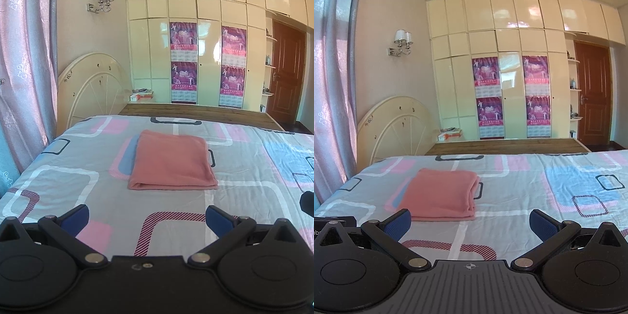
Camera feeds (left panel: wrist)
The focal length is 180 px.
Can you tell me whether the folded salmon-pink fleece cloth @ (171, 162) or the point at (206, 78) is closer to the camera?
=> The folded salmon-pink fleece cloth @ (171, 162).
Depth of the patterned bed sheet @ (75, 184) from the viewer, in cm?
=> 47.7 centimeters.
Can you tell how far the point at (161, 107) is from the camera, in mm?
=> 2162 millimeters.
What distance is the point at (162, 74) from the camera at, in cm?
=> 251.2 centimeters.
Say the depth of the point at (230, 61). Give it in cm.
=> 225.4 centimeters.
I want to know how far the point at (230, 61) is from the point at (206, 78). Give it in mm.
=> 486 millimeters.
